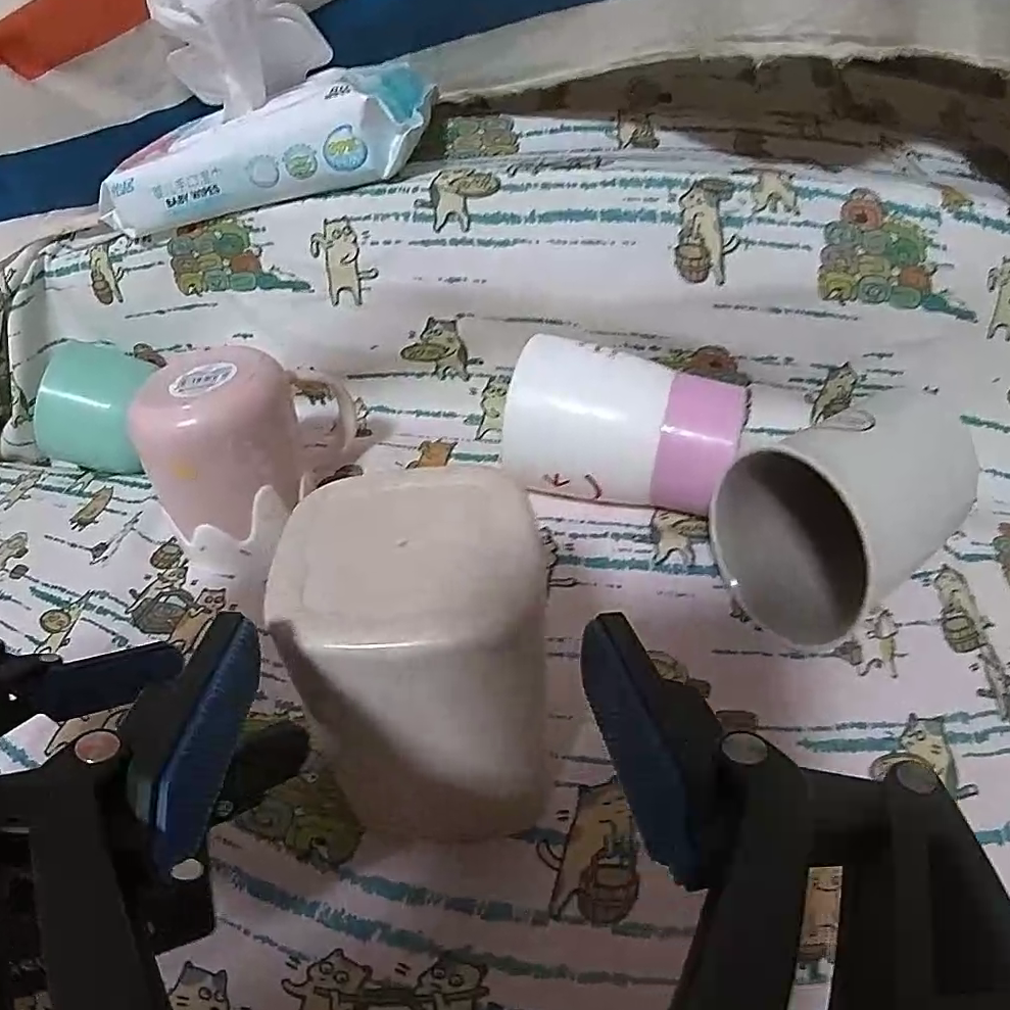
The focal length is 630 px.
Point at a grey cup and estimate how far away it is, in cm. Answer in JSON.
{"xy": [831, 526], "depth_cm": 24.5}
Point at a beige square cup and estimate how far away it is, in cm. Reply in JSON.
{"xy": [423, 639], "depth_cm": 12.5}
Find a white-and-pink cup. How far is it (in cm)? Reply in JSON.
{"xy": [627, 424], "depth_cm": 26.5}
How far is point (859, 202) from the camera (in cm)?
24.6
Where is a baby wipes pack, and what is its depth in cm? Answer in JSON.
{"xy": [270, 153], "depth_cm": 31.7}
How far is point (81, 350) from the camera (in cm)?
40.6
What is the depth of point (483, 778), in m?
0.151
